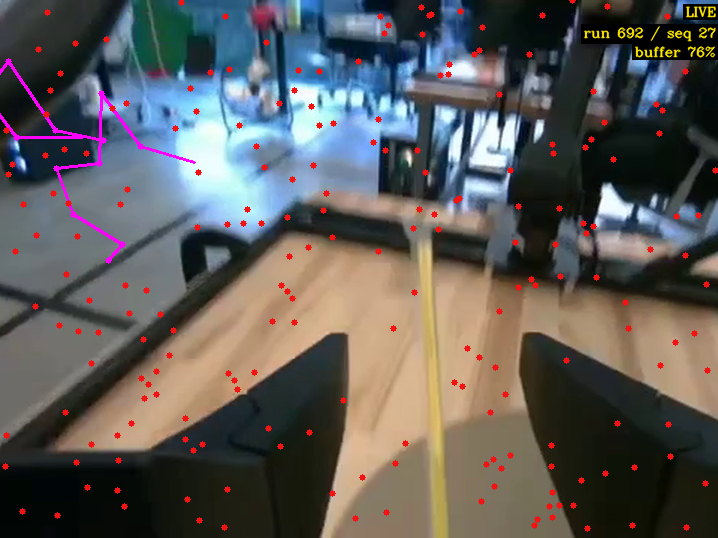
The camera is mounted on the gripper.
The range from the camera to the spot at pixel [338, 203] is 0.8 meters.
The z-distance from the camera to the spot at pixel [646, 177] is 1.9 meters.
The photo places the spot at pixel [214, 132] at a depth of 4.2 meters.
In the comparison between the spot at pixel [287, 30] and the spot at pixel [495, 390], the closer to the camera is the spot at pixel [495, 390].
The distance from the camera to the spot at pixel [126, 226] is 2.7 meters.
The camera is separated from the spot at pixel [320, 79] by 4.8 meters.
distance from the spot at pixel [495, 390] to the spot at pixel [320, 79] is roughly 4.8 meters
